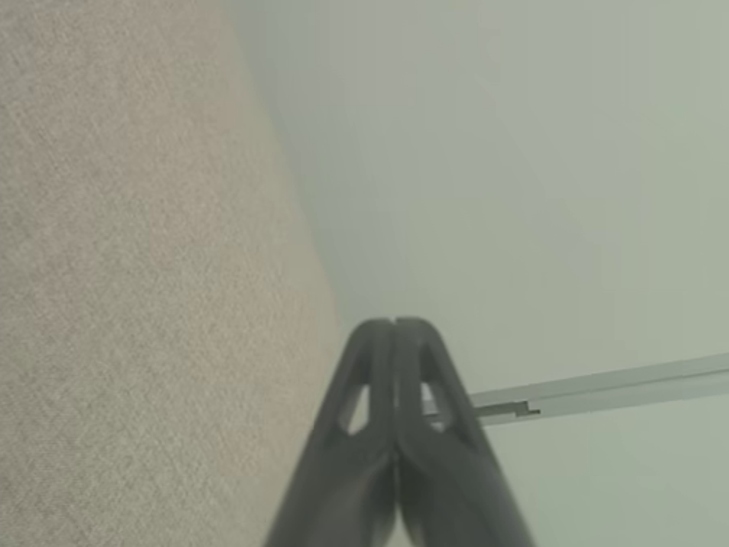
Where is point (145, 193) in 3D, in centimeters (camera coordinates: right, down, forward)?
(-8.6, -3.2, 28.7)

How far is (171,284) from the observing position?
0.29m

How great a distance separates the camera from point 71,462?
8.60 inches

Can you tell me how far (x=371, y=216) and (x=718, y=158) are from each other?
403 mm

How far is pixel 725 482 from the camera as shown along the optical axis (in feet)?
3.31

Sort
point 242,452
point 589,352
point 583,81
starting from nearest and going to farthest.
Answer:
1. point 242,452
2. point 583,81
3. point 589,352

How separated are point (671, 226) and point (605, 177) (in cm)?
10.6

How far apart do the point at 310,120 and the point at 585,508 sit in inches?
28.42

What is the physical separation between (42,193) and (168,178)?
3.20 inches

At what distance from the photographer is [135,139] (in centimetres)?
28.6

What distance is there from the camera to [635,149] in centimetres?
77.4

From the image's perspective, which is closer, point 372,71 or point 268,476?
point 268,476

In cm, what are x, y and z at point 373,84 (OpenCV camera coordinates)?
(1.2, -20.8, 78.3)

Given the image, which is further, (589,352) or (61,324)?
(589,352)

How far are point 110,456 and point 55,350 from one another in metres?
0.04

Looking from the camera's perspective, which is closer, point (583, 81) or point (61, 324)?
point (61, 324)

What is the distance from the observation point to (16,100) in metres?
0.22

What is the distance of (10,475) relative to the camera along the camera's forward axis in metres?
0.20

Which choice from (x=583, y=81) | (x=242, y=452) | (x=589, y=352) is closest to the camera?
(x=242, y=452)

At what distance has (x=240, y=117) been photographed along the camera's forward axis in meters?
0.41

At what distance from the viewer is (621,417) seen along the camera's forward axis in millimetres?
978

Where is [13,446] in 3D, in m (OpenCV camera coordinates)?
(-0.097, 0.048, 0.200)

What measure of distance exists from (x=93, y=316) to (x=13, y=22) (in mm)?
97
